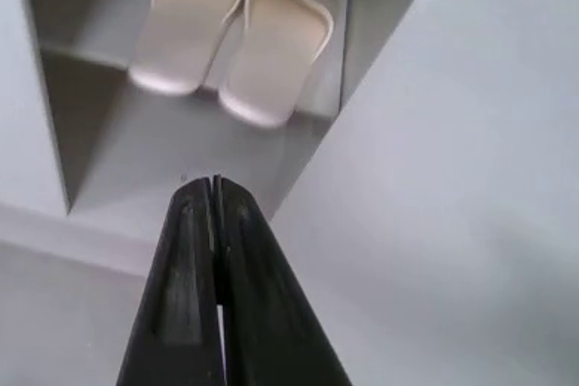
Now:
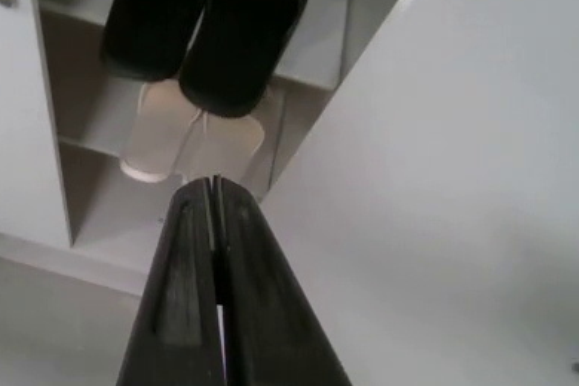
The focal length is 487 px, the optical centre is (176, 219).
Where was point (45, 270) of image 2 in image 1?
[33, 250]
